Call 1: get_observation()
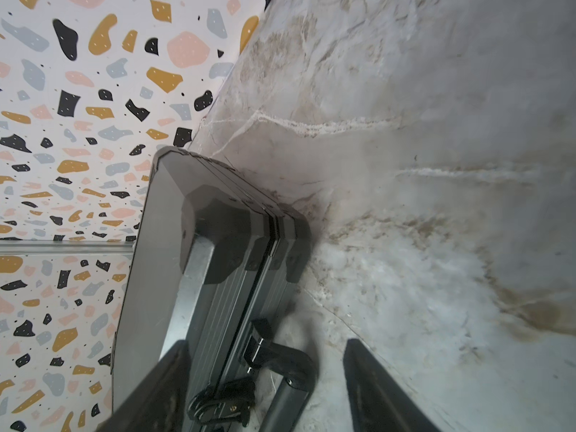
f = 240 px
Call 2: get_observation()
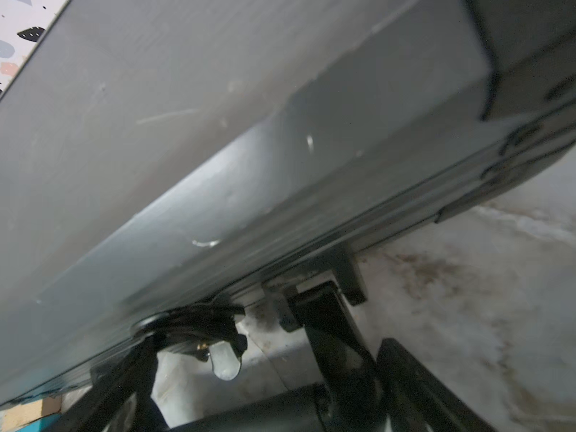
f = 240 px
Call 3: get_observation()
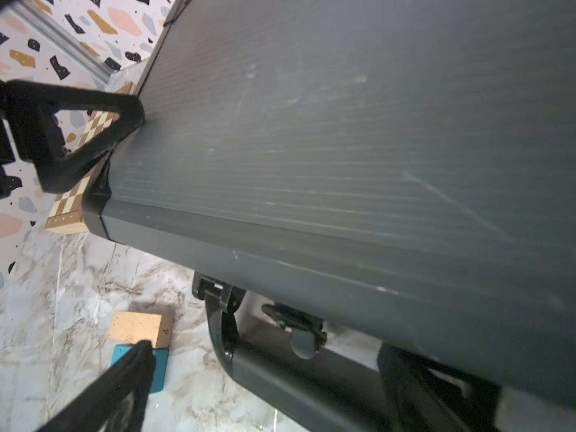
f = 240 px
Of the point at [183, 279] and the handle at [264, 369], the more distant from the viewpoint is the point at [183, 279].
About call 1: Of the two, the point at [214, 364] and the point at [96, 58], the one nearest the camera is the point at [214, 364].
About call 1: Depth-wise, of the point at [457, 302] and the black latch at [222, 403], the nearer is the point at [457, 302].
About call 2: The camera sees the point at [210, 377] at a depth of 151 mm.
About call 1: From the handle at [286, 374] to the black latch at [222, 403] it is 61 mm.
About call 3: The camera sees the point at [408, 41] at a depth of 85 mm.
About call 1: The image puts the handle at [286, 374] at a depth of 191 mm.
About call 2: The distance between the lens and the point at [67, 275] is 56 mm.
